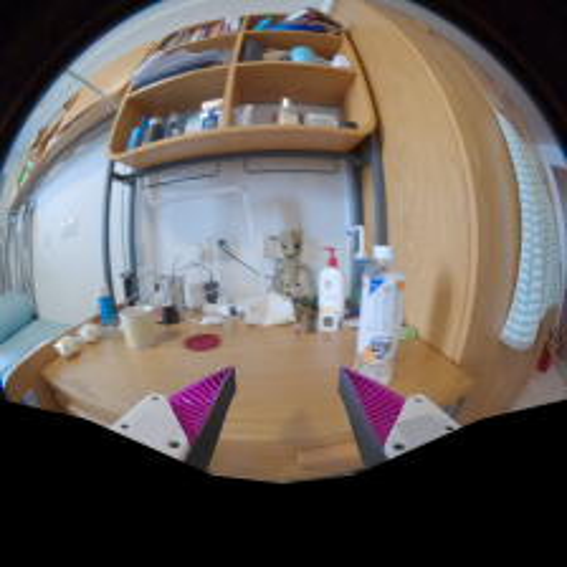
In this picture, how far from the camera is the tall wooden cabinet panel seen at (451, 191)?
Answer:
0.294 m.
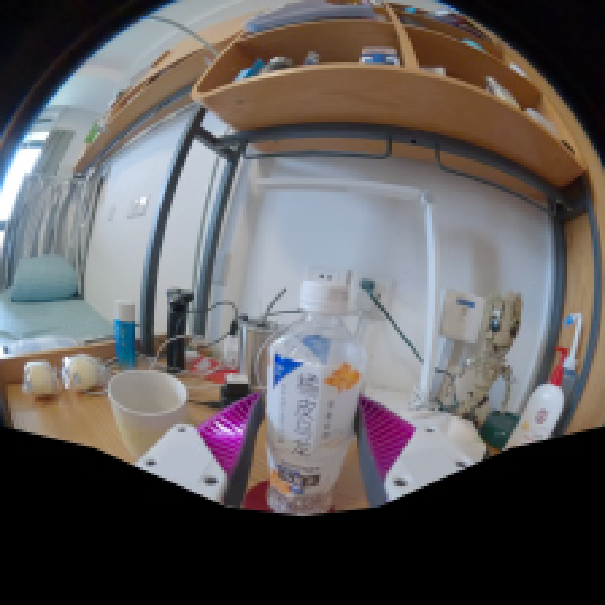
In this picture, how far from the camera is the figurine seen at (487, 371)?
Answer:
0.262 m.
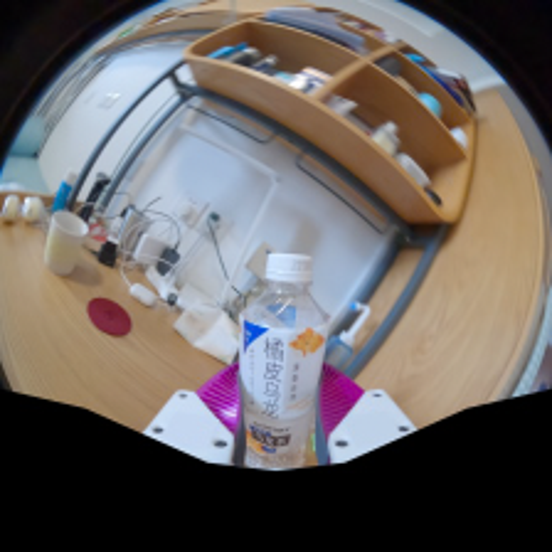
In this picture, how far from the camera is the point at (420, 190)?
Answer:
0.336 m.
